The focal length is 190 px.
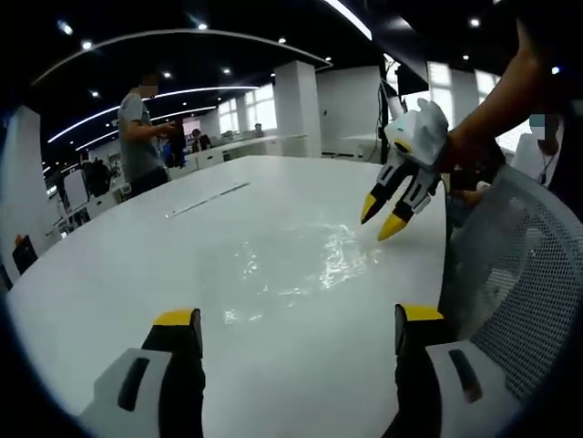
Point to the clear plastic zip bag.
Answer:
[296, 265]

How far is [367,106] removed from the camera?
151.91 inches

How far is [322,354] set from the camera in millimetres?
143

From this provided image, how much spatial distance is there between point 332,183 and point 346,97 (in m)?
4.73

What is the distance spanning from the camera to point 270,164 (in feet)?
3.05

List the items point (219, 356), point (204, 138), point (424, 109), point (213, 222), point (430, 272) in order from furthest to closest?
point (204, 138), point (213, 222), point (430, 272), point (424, 109), point (219, 356)

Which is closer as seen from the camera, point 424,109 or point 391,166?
point 424,109

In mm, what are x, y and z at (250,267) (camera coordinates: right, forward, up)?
(-66, 263, -68)

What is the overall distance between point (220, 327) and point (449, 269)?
12.02 inches

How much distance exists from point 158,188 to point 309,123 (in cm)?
394.2

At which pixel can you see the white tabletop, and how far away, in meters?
[138,255], 0.297 meters

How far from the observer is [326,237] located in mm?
315

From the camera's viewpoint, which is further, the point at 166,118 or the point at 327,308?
the point at 166,118

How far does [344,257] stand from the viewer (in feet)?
0.87

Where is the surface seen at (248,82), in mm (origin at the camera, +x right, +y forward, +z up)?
(-1405, 4450, 3962)

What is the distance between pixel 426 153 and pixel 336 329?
226 mm

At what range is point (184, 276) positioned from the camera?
0.25 meters

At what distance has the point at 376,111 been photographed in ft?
12.41

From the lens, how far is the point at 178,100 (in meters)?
4.43
